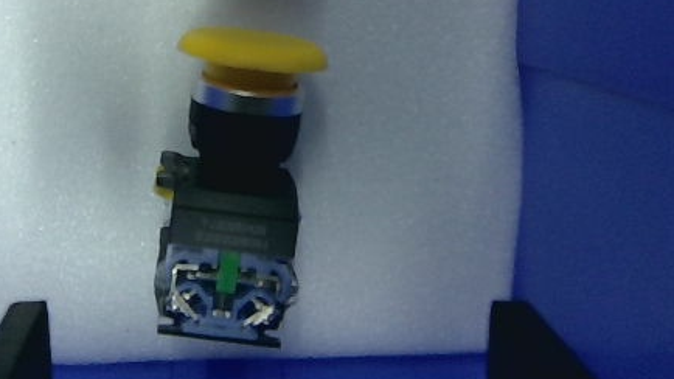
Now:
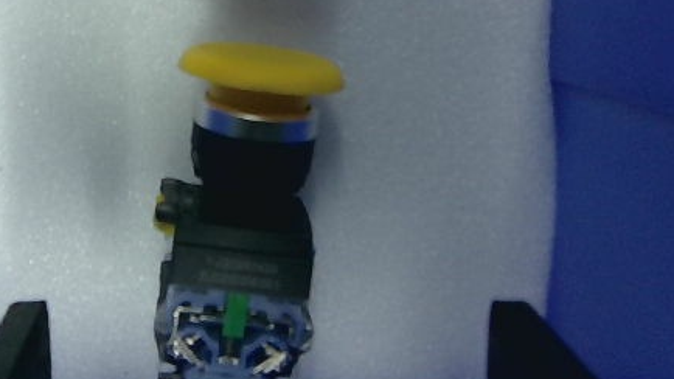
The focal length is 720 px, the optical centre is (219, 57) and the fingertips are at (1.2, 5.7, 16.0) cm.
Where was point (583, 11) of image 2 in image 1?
[547, 0]
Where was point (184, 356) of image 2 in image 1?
[181, 310]
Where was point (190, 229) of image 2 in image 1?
[187, 194]
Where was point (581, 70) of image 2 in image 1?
[547, 54]
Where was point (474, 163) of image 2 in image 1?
[447, 139]
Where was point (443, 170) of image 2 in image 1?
[419, 145]
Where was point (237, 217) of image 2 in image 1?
[230, 183]
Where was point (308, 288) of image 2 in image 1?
[293, 248]
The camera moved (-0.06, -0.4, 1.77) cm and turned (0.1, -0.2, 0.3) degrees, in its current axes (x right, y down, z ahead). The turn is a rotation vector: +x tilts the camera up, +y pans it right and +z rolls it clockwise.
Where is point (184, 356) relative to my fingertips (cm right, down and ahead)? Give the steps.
In image 1: (181, 310)
Lens distortion: small
Without the rotation = (181, 310) rotated by (-0.1, 0.2, -0.3) degrees = (185, 312)
Parallax in y = 312 − 356 = -44 px
Pixels from centre = 312 − 57 = 255 px
Depth = (focal length × move down − pixels from centre × move ahead) / parallax = (720 × (-0.4) − 255 × 1.77) / (-44) = (-288 − 451.35) / (-44) = -739.35 / (-44) = 16.8 cm
Right of the camera = (x − centre x) × depth / focal length = (184 − 219) × 16.8 / 720 = -0.8 cm
Down from the camera = (y − centre y) × depth / focal length = (356 − 57) × 16.8 / 720 = 7.0 cm
From the fingertips = (right, down, depth) − fingertips = (-0.8, 7.0, 16.8) − (1.2, 5.7, 16.0) = (-2.0, 1.3, 0.8) cm
Between the fingers? maybe
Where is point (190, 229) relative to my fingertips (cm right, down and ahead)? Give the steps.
In image 1: (187, 194)
Lens distortion: small
Without the rotation = (187, 194) rotated by (-0.1, 0.2, -0.3) degrees = (190, 195)
Parallax in y = 195 − 229 = -34 px
Pixels from centre = 195 − 57 = 138 px
Depth = (focal length × move down − pixels from centre × move ahead) / parallax = (720 × (-0.4) − 138 × 1.77) / (-34) = (-288 − 244.26) / (-34) = -532.26 / (-34) = 15.7 cm
Right of the camera = (x − centre x) × depth / focal length = (190 − 219) × 15.7 / 720 = -0.6 cm
Down from the camera = (y − centre y) × depth / focal length = (229 − 57) × 15.7 / 720 = 3.8 cm
From the fingertips = (right, down, depth) − fingertips = (-0.6, 3.8, 15.7) − (1.2, 5.7, 16.0) = (-1.8, -1.9, -0.3) cm
Between the fingers? no
